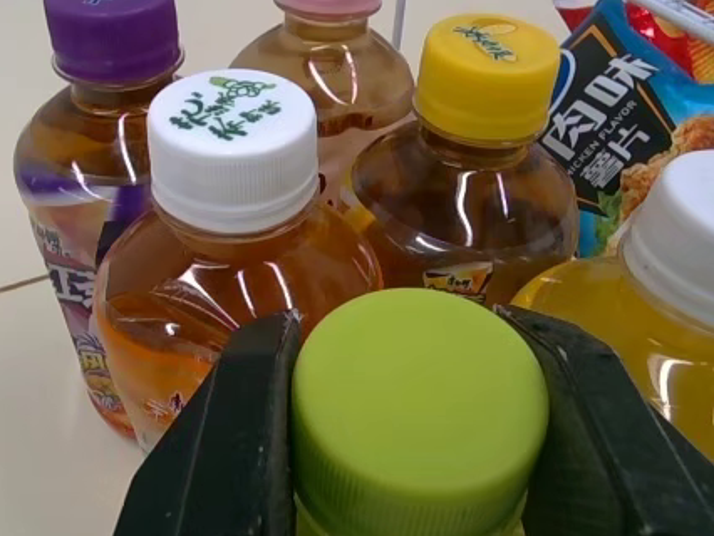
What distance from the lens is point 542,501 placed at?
77 millimetres

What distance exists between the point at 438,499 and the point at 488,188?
95 millimetres

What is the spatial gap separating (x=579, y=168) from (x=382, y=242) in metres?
0.127

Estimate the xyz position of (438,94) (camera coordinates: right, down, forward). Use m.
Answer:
(0.017, -0.036, 0.140)

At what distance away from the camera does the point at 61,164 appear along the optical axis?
6.33 inches

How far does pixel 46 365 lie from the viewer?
0.259 meters

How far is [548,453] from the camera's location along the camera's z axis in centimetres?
7.6

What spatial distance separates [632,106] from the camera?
24.2 cm

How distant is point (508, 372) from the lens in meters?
0.080

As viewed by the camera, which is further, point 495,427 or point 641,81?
point 641,81

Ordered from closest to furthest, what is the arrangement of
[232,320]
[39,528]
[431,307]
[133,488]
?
[133,488], [431,307], [232,320], [39,528]

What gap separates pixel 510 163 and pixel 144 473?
0.112m

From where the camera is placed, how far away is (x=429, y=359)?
0.081 m

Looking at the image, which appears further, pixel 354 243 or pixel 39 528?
pixel 39 528

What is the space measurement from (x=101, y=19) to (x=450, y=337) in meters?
0.107

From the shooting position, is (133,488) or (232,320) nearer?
(133,488)

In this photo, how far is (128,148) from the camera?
160 millimetres

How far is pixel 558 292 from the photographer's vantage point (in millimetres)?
130

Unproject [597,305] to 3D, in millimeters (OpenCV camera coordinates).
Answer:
(42, 7, 117)

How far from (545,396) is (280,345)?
32mm

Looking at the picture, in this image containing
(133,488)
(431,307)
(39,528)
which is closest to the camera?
(133,488)

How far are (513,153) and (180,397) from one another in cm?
8.9

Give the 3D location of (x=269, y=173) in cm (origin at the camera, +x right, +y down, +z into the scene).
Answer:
(-1.4, -1.5, 10.6)
